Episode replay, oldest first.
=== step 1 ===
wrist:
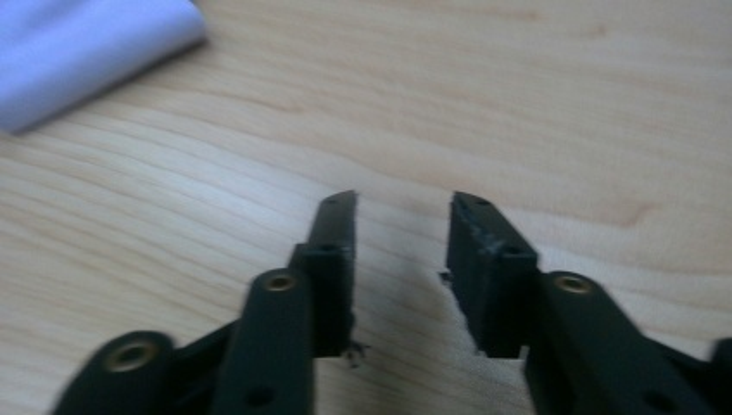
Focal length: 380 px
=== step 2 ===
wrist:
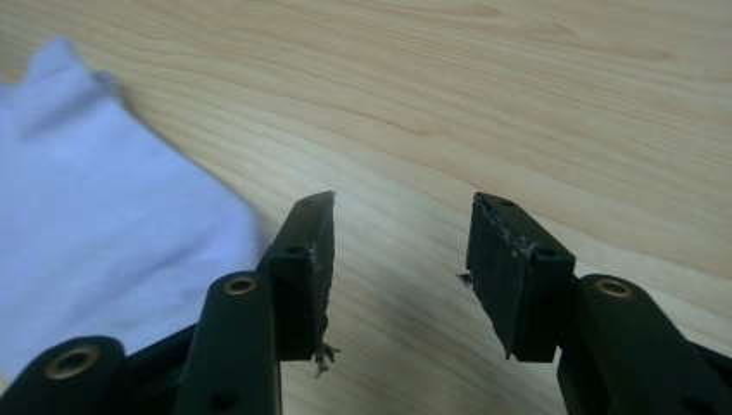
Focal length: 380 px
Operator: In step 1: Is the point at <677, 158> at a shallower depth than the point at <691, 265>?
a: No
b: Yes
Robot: a
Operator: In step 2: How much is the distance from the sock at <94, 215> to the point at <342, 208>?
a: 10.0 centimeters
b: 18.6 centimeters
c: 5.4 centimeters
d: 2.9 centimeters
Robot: a
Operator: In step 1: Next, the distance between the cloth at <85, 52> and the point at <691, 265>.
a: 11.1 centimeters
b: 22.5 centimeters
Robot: b
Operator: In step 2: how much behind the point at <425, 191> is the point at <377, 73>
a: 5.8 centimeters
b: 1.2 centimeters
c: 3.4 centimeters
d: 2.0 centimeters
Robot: c
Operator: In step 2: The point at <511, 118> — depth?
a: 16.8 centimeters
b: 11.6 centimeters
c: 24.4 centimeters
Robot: a
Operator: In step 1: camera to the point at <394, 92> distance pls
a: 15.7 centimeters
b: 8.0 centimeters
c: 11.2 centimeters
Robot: a
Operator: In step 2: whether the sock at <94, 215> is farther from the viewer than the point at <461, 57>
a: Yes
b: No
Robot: b
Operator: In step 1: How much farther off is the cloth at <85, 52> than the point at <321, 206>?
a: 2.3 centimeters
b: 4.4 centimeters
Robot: b
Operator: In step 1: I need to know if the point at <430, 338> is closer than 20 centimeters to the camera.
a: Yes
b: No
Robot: a
